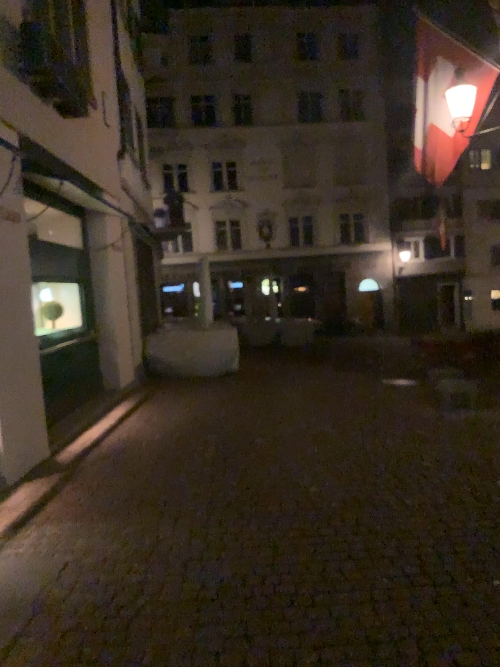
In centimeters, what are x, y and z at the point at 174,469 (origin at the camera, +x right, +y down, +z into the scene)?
(-64, 123, 487)

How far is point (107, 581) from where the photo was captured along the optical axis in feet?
9.82

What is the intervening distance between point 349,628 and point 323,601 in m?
0.23

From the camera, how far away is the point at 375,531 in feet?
11.4

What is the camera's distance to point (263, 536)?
3477 millimetres

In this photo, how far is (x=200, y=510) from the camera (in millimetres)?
3941

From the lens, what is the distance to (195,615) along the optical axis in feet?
8.75

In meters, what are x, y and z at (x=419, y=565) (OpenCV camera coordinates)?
(0.91, 1.28, 3.01)

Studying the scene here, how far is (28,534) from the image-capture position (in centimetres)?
359

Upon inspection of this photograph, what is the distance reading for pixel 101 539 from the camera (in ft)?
11.5

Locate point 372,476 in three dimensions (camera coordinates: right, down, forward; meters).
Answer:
(0.98, 1.20, 4.48)

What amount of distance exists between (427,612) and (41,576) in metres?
2.00

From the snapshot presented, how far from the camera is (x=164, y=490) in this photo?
4367 mm

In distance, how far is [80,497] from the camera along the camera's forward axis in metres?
4.20
